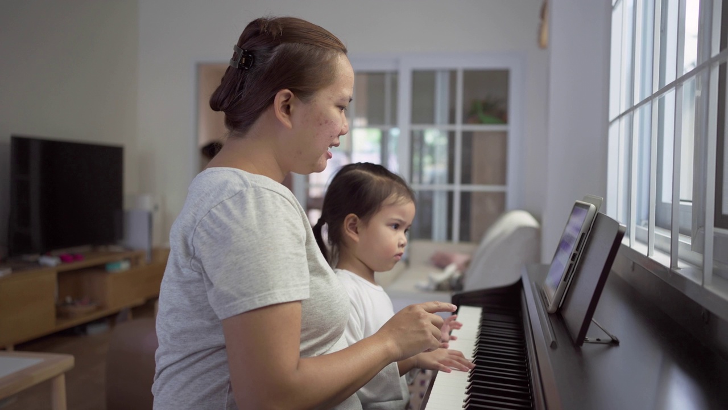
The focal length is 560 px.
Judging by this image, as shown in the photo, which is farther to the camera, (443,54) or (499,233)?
(443,54)

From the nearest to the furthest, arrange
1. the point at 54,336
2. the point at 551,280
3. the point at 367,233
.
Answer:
the point at 551,280
the point at 367,233
the point at 54,336

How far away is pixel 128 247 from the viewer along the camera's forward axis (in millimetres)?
5070

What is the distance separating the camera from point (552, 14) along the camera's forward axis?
2.31 m

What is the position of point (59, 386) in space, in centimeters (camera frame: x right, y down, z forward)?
(-114, 68, 210)

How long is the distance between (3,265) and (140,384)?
7.83 ft

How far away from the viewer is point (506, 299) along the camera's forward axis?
1.71 meters

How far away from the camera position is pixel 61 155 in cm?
427

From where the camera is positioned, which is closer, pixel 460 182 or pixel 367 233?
pixel 367 233

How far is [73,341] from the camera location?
13.4ft

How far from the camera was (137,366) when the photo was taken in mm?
2154

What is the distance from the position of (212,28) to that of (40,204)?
228 centimetres

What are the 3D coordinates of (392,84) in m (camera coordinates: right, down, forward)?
(0.25, -1.09, 5.09)

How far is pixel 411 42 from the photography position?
4984 millimetres

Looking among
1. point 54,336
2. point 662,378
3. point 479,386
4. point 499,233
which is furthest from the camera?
point 54,336

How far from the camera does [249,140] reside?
35.9 inches

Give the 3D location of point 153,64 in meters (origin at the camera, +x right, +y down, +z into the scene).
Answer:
(-2.07, -1.38, 5.53)

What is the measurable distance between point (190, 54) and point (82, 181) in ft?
5.44

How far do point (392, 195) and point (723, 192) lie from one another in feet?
2.48

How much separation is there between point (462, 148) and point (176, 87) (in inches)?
112

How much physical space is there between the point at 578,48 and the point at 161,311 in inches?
77.7

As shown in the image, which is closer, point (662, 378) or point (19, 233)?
point (662, 378)

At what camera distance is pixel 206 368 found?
89 cm
